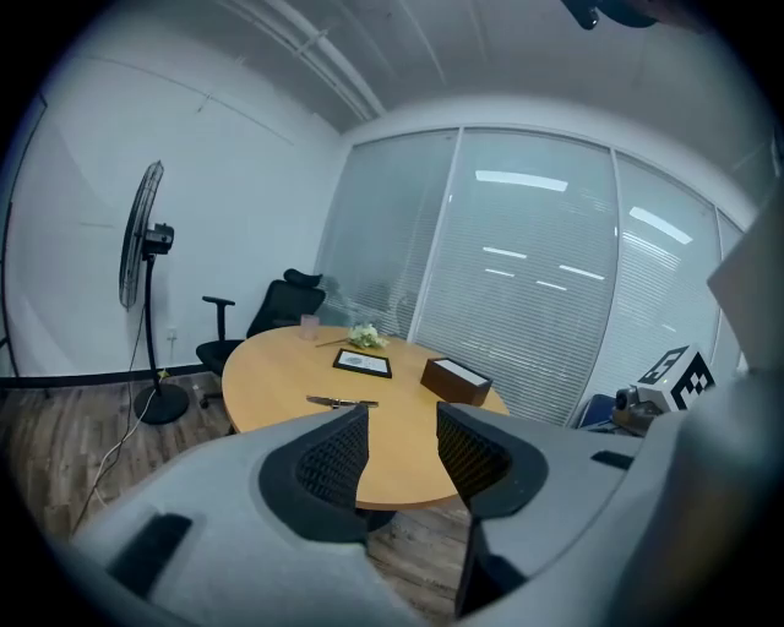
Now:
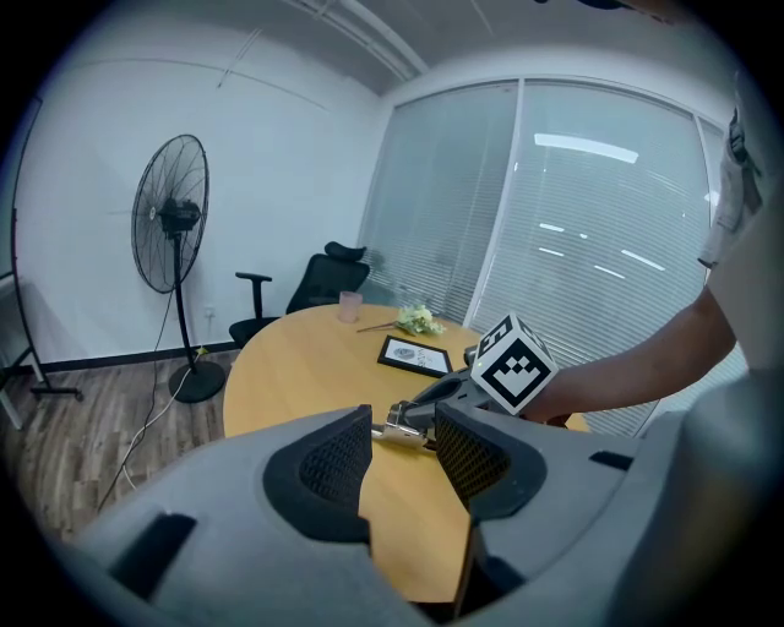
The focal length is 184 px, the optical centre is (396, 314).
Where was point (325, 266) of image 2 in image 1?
[284, 291]
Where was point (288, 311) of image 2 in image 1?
[249, 334]
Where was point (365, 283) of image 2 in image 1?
[321, 307]
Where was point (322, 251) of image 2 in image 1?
[281, 278]
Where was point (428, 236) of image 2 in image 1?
[376, 265]
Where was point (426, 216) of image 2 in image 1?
[374, 247]
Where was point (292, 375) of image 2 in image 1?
[269, 374]
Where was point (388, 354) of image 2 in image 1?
[341, 361]
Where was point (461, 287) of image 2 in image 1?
[404, 307]
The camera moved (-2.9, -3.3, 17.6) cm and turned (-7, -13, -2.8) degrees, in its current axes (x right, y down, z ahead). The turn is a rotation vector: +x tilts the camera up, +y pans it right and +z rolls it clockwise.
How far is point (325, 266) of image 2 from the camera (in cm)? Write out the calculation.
Match in image 1: (284, 291)
Lens distortion: too large to triangulate
Depth ≈ 137.0 cm
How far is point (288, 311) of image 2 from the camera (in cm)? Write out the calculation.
Match in image 1: (249, 334)
Lens distortion: too large to triangulate
Depth ≈ 132.6 cm
